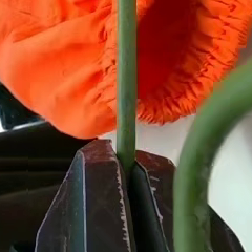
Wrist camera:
(1) Which is the far one, the surface at 160,179 or the surface at 212,46?
Solution: the surface at 212,46
(2) How far into the scene is the surface at 99,222, counting from the camera? Give it in cm.
Solution: 6.1 centimetres
(3) Which of the surface at 2,39 and the surface at 160,194 is at the greater distance from the camera?
Solution: the surface at 2,39
(4) Hey, which is nearer the camera, the surface at 78,1 or the surface at 5,17?
Solution: the surface at 78,1
